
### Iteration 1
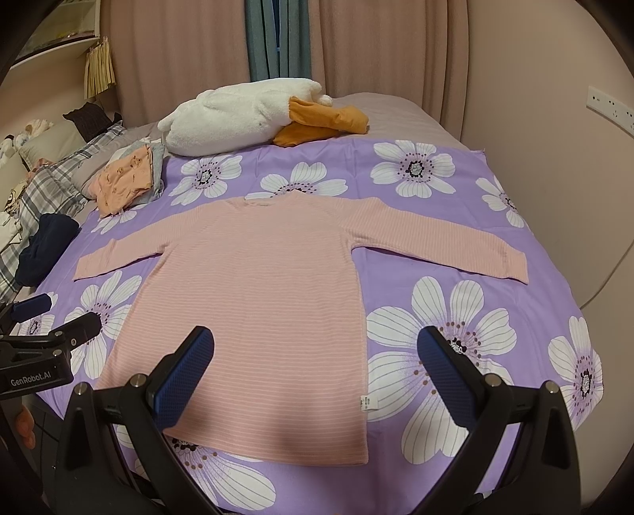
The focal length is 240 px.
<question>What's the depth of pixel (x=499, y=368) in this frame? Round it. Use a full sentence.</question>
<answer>The distance from the camera to pixel (x=499, y=368) comes out to 0.23 m.</answer>
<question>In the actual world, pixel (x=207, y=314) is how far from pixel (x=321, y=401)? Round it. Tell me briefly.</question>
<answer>Pixel (x=207, y=314) and pixel (x=321, y=401) sit about 0.20 m from each other.</answer>
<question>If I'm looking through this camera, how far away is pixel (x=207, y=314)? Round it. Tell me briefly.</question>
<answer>The distance between the lens and pixel (x=207, y=314) is 0.32 m.</answer>

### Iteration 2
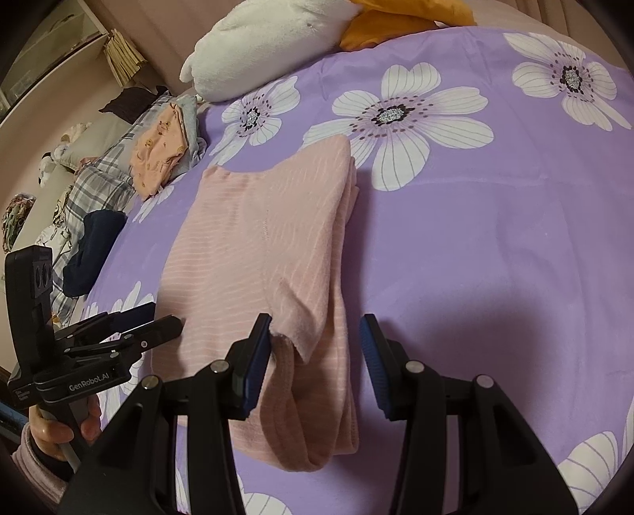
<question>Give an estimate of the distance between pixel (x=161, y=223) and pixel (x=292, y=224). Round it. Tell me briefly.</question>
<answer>Going straight from pixel (x=161, y=223) to pixel (x=292, y=224) covers 0.38 m.</answer>
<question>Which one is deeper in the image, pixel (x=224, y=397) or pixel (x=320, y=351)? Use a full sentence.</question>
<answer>Depth comparison of pixel (x=320, y=351) and pixel (x=224, y=397): the farther is pixel (x=320, y=351).</answer>
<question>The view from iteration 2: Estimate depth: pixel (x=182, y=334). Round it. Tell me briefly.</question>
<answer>In camera coordinates, pixel (x=182, y=334) has a depth of 0.16 m.</answer>

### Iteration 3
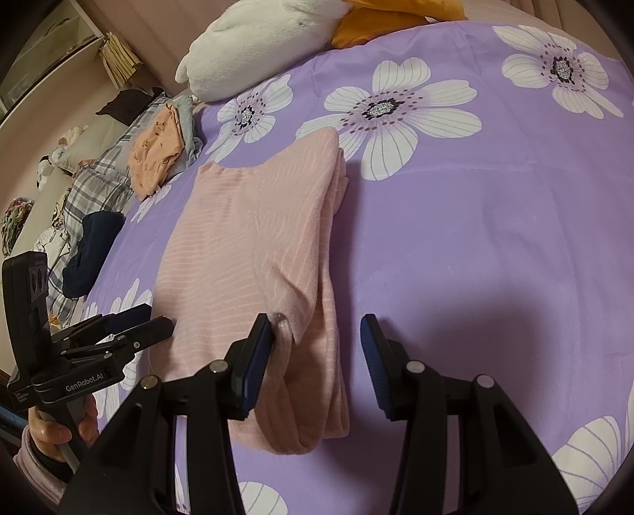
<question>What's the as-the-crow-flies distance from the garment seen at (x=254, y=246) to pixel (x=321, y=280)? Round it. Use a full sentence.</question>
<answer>The real-world distance between the garment seen at (x=254, y=246) and pixel (x=321, y=280) is approximately 0.06 m.</answer>
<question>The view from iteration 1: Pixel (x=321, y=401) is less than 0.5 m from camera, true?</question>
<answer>Yes.</answer>
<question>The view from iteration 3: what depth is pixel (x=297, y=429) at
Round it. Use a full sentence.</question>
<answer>Relative to the camera, pixel (x=297, y=429) sits at a depth of 0.10 m.</answer>
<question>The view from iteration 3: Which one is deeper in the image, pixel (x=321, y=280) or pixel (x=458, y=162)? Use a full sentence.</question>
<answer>Of pixel (x=458, y=162) and pixel (x=321, y=280), the one farther from the camera is pixel (x=458, y=162).</answer>
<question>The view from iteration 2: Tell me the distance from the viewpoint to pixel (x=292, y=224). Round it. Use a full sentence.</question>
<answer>From where the picture was taken, pixel (x=292, y=224) is about 0.15 m away.</answer>
